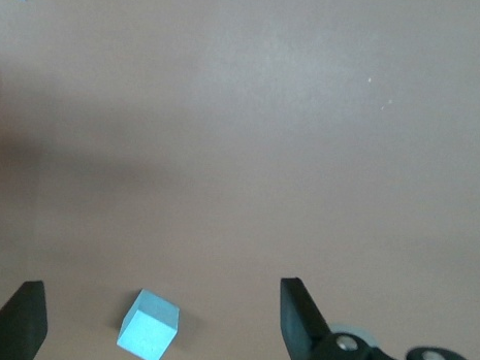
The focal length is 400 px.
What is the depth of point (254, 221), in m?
0.564
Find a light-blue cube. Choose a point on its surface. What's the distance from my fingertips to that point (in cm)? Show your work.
Where the fingertips would meet: at (163, 284), depth ~ 16.4 cm
Light-blue cube: at (150, 327), depth ~ 52.8 cm
Forward = object depth - fingertip depth = 52.8 - 16.4 = 36.4 cm
Right of the fingertips ~ -4.2 cm
Down from the fingertips ~ 19.1 cm
Straight-line distance = sqrt(forward**2 + right**2 + down**2) = sqrt(36.4**2 + (-4.2)**2 + 19.1**2) = 41.3 cm
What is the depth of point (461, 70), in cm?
53.1
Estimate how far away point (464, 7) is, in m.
0.522
